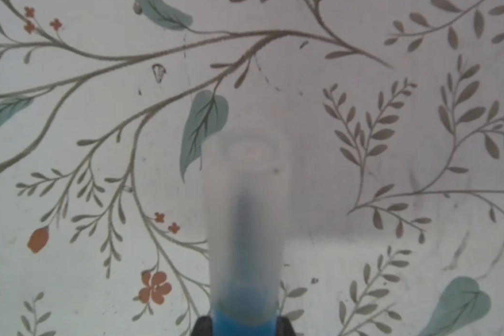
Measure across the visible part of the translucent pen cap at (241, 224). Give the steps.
Real size ≈ 3.0 cm
Edges: (207, 224), (285, 224)
Size in pixels = 285 - 207 = 78 px
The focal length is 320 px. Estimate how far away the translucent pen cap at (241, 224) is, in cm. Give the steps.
Distance = focal length × real size / size in pixels = 320 × 3.0 / 78 = 12.3 cm
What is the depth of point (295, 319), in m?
0.125
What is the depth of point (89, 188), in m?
0.123
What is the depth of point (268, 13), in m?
0.121
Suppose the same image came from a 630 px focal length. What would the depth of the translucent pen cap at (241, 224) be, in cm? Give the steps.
Distance = focal length × real size / size in pixels = 630 × 3.0 / 78 = 24.2 cm
